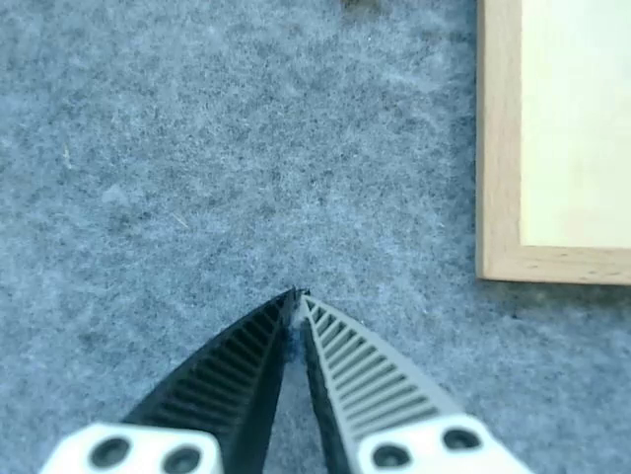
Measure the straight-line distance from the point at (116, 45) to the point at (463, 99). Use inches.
4.2 in

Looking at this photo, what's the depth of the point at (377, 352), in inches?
3.9 in

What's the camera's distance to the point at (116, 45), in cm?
13.9 cm

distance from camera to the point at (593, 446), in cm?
12.1 cm

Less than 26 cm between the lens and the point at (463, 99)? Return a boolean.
True

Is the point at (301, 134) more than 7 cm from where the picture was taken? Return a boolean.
True

